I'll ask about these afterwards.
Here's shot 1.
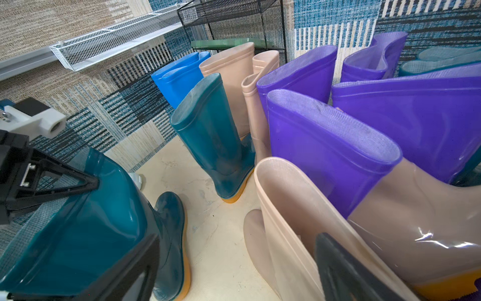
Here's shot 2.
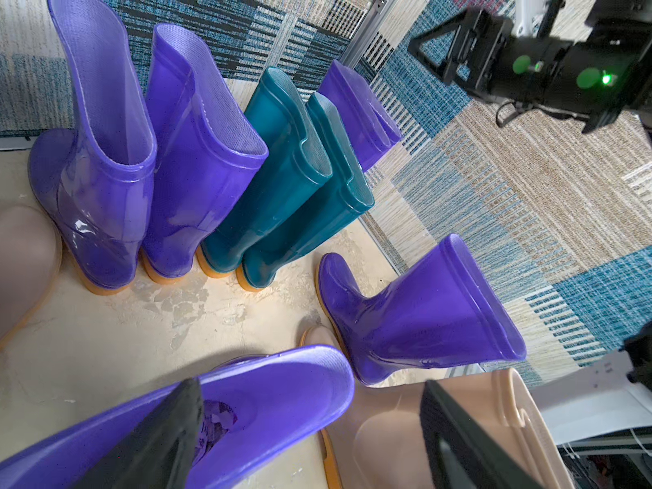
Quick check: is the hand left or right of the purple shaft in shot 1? Left.
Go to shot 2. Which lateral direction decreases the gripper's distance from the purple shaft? Left.
